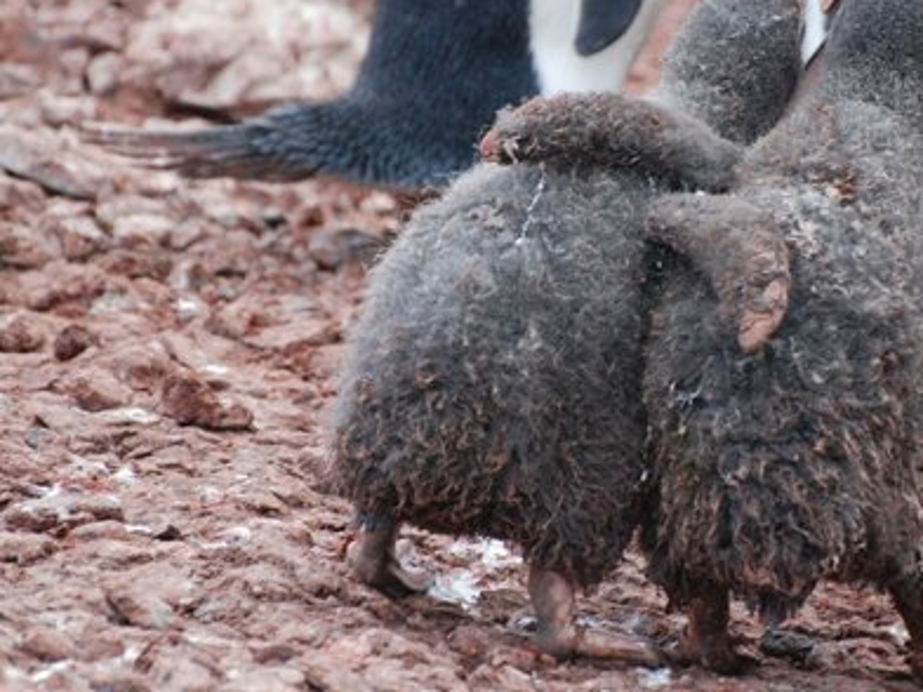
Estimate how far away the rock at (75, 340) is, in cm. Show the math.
Opposite edges: (52, 355), (88, 328)
Actual span ≈ 7.1 cm
Span in the image = √((88 − 52)² + (355 − 328)²) = 45 px
Focal length ≈ 5750 px
Depth = focal length × actual span ÷ span in the image = 5750 × 7.1 ÷ 45 = 907.2 cm
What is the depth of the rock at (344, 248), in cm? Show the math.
Opposite edges: (307, 250), (390, 239)
Actual span ≈ 17.0 cm
Span in the image = √((390 − 307)² + (250 − 239)²) = 84 px
Depth = focal length × actual span ÷ span in the image = 5750 × 17.0 ÷ 84 = 1163.7 cm
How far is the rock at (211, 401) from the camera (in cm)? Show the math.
Opposite edges: (163, 378), (248, 430)
Actual span ≈ 14.9 cm
Span in the image = √((248 − 163)² + (430 − 378)²) = 100 px
Depth = focal length × actual span ÷ span in the image = 5750 × 14.9 ÷ 100 = 856.8 cm
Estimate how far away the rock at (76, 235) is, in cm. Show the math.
Opposite edges: (48, 237), (109, 237)
Actual span ≈ 11.6 cm
Span in the image = 109 − 48 = 61 px
Depth = focal length × actual span ÷ span in the image = 5750 × 11.6 ÷ 61 = 1093.4 cm
